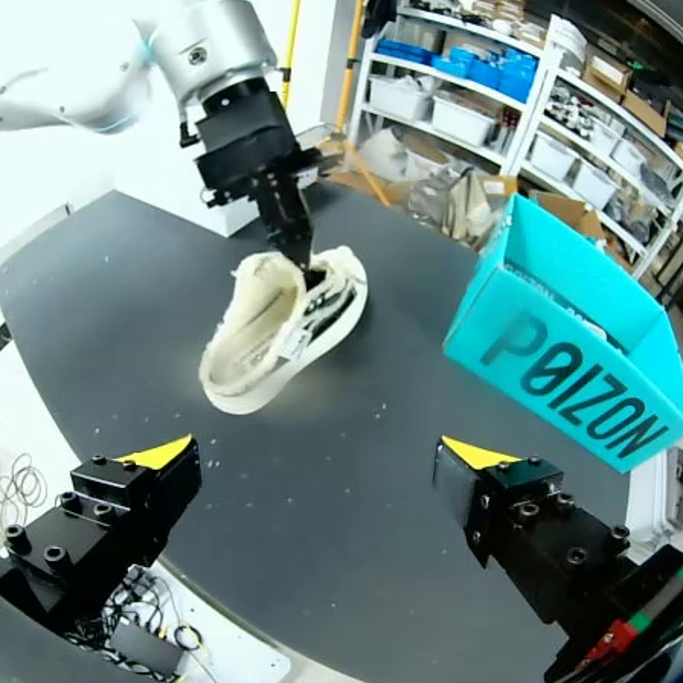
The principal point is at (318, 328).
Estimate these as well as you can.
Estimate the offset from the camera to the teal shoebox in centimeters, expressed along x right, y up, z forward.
(21.4, 3.5, 28.5)
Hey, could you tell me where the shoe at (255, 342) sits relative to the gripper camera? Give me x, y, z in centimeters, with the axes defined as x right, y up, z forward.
(-6.9, -1.3, 35.0)
